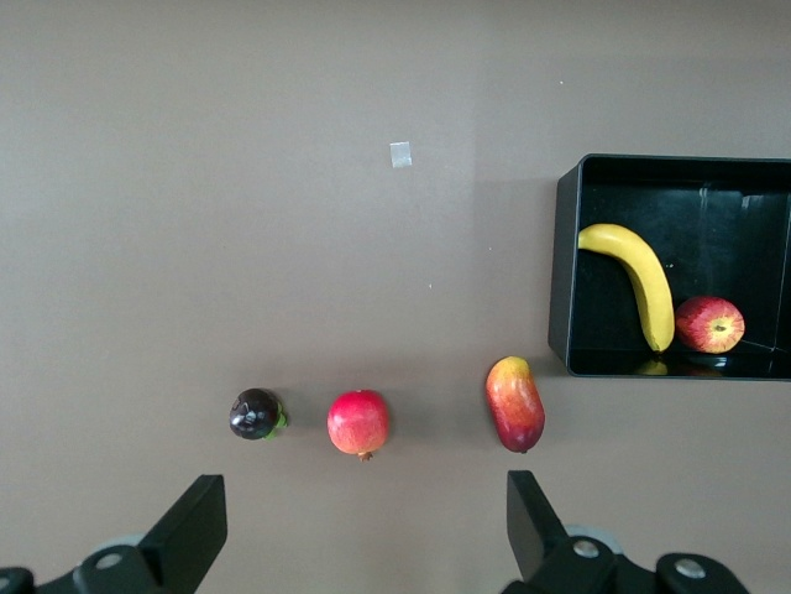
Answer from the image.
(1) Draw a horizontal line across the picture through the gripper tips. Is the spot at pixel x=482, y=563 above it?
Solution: no
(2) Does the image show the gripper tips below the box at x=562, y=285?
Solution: yes
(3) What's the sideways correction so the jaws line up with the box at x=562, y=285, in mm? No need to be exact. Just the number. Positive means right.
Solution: +198
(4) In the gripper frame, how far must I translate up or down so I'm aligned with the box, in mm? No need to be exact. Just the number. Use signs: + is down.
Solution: -48
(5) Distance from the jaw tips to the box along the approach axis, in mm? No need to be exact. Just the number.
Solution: 392
